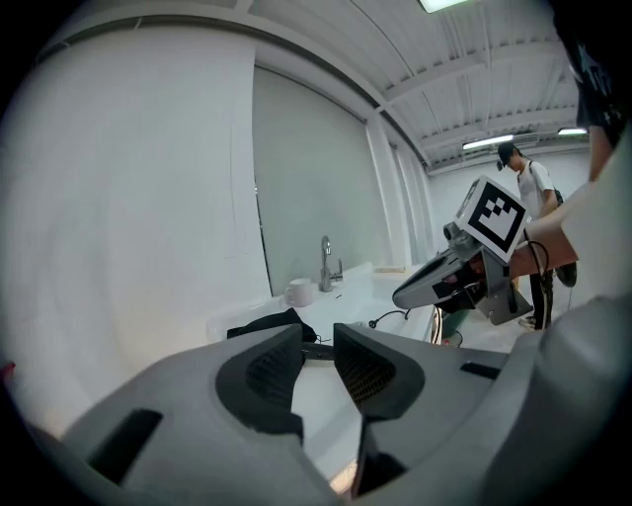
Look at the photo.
What depth would a depth sensor at the camera report for the surface at 428,251?
261.1 centimeters

Where along the depth axis is the surface at 202,130, counting from the camera?
39.8 centimeters

What's the range from the camera to the surface at 381,207?
160.3 centimeters

depth of the surface at 215,155
44.0 centimeters

